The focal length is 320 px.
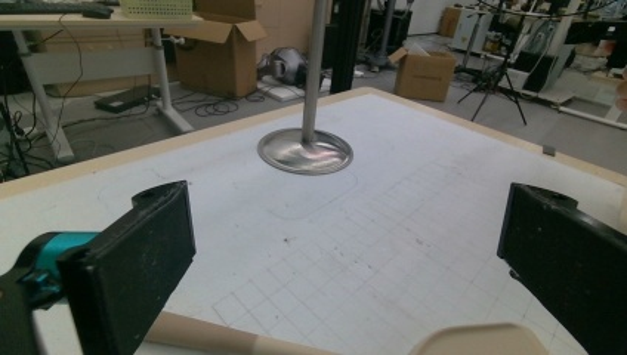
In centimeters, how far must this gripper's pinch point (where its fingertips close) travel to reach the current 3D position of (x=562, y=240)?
6.3

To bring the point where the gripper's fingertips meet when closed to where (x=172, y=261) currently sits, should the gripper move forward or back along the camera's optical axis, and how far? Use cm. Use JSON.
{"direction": "back", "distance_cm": 3.9}

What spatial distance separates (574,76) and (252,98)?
355.6 cm

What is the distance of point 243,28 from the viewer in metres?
2.110

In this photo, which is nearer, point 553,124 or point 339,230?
point 339,230

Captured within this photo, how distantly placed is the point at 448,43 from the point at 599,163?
10.976 feet

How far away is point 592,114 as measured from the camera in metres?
2.852

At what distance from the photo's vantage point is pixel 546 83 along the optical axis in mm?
3120

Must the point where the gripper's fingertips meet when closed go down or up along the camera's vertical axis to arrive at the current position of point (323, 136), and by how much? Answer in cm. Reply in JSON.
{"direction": "up", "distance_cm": 7.6}

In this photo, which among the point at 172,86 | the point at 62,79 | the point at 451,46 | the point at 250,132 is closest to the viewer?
the point at 250,132

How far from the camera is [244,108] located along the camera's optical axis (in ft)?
7.387

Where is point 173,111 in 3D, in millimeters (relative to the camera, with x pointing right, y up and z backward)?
(-841, 396, -1922)

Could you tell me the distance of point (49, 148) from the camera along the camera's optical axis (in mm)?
1562

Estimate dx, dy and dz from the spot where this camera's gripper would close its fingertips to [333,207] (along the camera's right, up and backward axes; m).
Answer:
(0.014, -0.029, -0.278)

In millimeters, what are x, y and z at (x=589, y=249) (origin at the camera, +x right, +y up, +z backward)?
(55, -14, -64)

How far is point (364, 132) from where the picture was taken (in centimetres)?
58.8

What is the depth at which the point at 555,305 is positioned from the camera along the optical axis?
72 mm

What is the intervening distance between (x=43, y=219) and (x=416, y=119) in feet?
2.043

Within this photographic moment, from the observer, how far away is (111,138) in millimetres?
1740

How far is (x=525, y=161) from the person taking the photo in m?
0.548

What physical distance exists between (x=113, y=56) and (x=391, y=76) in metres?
2.531

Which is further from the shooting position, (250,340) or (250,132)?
(250,132)

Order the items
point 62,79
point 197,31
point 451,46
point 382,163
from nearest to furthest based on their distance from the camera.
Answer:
point 382,163 → point 62,79 → point 197,31 → point 451,46

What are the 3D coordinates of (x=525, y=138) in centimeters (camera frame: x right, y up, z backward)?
(153.2, 28.4, -230.6)

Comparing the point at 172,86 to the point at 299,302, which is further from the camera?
the point at 172,86

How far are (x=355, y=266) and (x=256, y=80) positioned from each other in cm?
255.2

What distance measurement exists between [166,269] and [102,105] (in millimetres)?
2382
